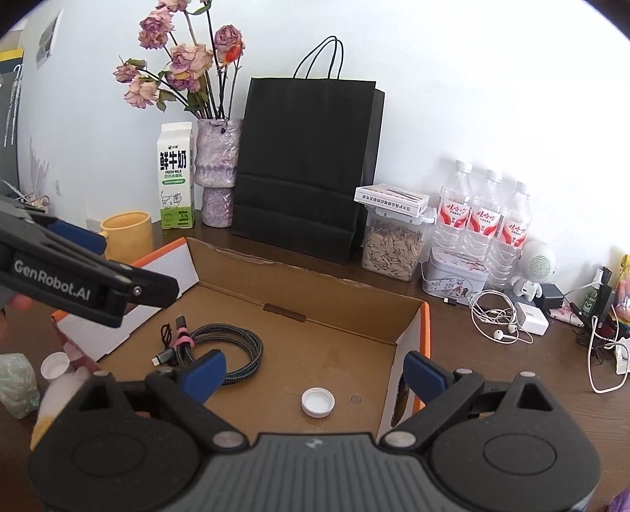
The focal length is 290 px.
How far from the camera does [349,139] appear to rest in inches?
16.94

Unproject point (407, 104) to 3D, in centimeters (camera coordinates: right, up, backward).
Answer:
(17.4, 34.4, -46.2)

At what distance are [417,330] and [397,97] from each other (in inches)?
17.60

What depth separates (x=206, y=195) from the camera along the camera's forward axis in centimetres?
58.9

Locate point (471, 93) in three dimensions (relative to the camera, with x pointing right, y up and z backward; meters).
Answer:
(0.291, 0.359, -0.404)

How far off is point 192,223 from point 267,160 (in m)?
0.232

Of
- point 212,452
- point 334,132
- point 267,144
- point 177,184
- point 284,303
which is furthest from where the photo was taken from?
point 177,184

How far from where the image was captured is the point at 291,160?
19.22 inches

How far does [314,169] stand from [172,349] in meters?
0.367

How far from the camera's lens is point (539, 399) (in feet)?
0.212

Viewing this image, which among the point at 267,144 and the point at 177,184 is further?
the point at 177,184

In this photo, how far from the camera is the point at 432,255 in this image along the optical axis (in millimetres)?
461

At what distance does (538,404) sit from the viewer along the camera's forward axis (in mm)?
64

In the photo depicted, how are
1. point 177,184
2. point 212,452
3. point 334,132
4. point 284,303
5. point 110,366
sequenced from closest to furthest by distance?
point 212,452 → point 110,366 → point 284,303 → point 334,132 → point 177,184

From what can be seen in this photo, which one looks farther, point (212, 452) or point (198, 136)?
point (198, 136)

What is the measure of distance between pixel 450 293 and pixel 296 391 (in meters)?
0.318

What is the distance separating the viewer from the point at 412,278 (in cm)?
51.4

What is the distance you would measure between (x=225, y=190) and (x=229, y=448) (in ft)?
1.967

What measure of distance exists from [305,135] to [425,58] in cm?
28.9

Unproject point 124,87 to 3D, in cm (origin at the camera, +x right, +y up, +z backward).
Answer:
(-65.2, 67.2, -66.2)

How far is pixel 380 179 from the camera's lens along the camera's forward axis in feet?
1.805

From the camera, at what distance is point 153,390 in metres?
0.073

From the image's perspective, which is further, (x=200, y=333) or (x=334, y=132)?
(x=334, y=132)
